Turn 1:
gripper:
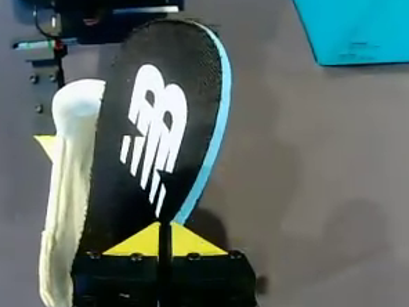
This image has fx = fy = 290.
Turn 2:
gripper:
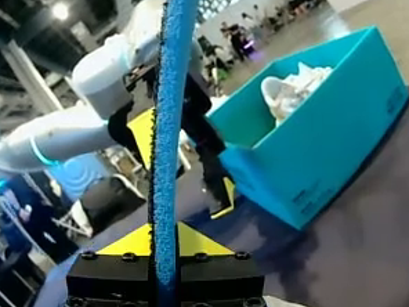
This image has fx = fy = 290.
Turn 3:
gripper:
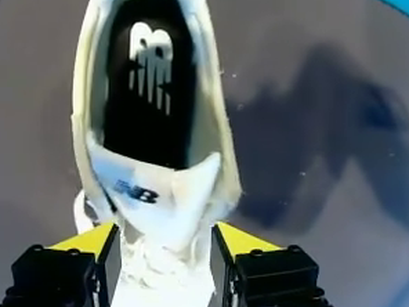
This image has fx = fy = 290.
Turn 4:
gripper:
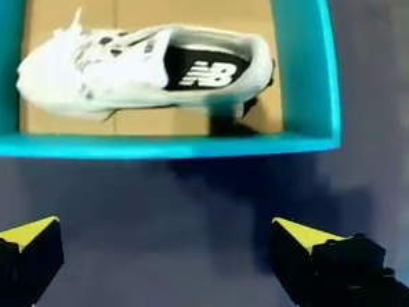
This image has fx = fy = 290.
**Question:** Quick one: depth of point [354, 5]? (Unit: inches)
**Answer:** 14.1 inches

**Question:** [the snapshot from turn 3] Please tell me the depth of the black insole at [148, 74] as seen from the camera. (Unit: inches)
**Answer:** 7.1 inches

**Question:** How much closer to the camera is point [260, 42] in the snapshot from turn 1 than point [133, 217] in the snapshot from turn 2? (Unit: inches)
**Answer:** 23.4 inches

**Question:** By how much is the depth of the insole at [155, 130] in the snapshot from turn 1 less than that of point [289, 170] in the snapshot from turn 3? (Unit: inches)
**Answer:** 6.2 inches

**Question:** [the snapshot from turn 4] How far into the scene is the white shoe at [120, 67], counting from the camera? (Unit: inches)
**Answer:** 9.4 inches

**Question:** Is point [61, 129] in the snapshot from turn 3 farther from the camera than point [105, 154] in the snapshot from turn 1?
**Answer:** yep

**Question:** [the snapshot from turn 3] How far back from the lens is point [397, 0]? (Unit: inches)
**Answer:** 9.5 inches

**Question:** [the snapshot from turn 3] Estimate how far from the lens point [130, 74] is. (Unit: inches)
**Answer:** 7.1 inches

